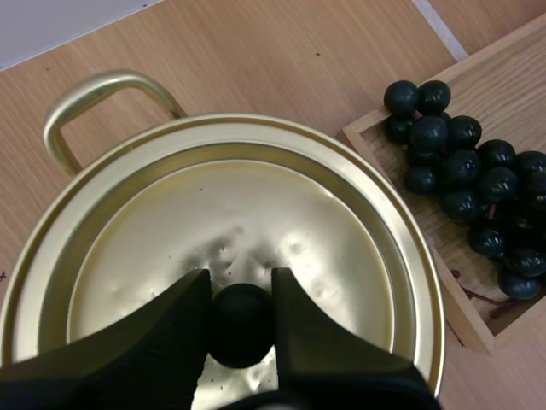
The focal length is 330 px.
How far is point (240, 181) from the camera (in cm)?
14.4
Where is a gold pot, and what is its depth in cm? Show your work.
Pixel: (237, 196)
Endpoints: (44, 216), (425, 242)
Size in the image = √((425 − 44)² + (242 − 216)²) = 382 px
True size ≈ 15.6 cm
Depth = focal length × true size / size in the image = 330 × 15.6 / 382 = 13.5 cm
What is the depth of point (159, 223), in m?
0.136
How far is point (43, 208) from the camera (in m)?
0.198
